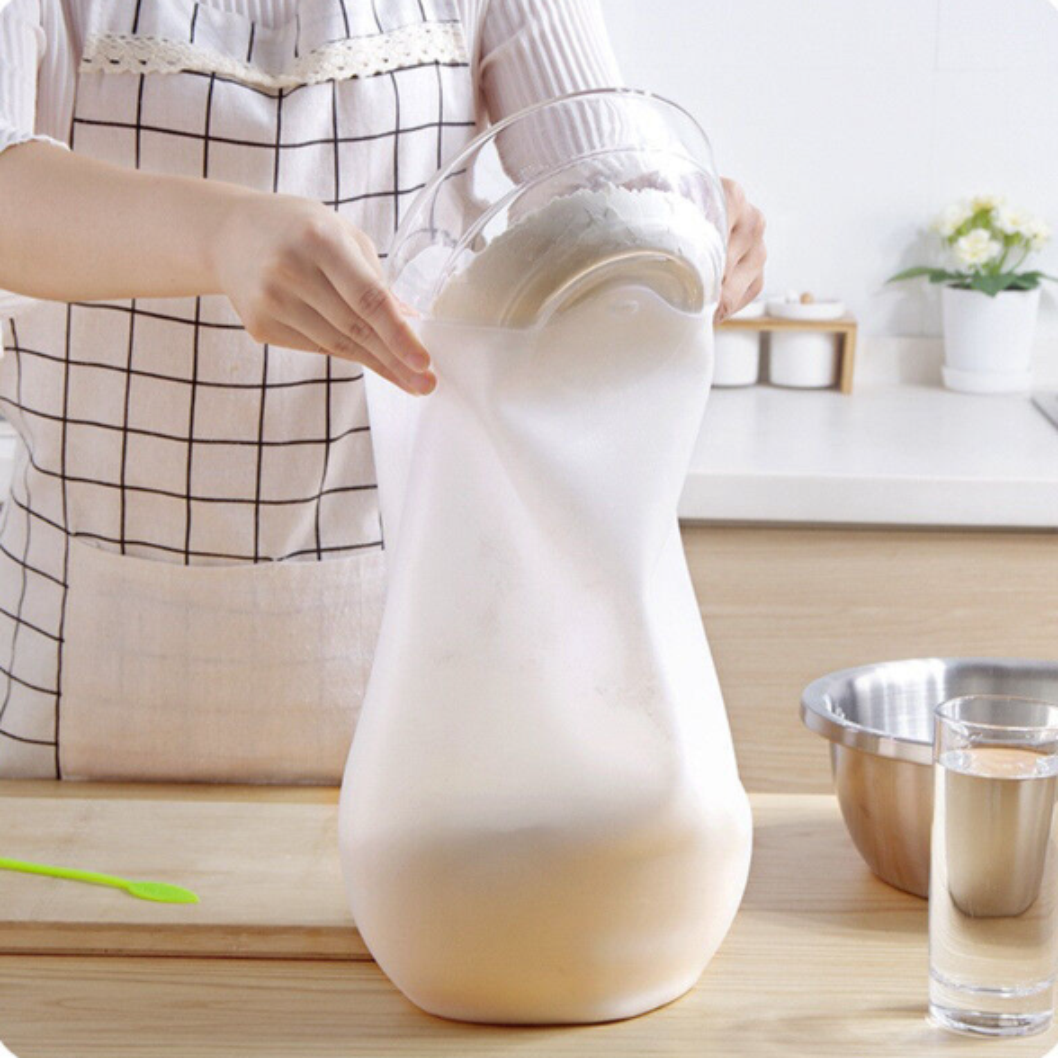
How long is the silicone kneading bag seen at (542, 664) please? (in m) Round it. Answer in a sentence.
The real-world length of the silicone kneading bag seen at (542, 664) comes to approximately 0.3m.
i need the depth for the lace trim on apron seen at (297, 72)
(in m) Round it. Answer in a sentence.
The lace trim on apron seen at (297, 72) sits 1.4m from the camera.
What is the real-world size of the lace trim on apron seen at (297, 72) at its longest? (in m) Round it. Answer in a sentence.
The estimate for the length of the lace trim on apron seen at (297, 72) is 0.2m.
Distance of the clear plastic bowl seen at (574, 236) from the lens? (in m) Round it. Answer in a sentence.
Looking through the camera, the clear plastic bowl seen at (574, 236) is about 1.0m away.
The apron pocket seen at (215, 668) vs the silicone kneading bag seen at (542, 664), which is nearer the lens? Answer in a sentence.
In this photo, of the apron pocket seen at (215, 668) and the silicone kneading bag seen at (542, 664), the one closer to the camera is the silicone kneading bag.
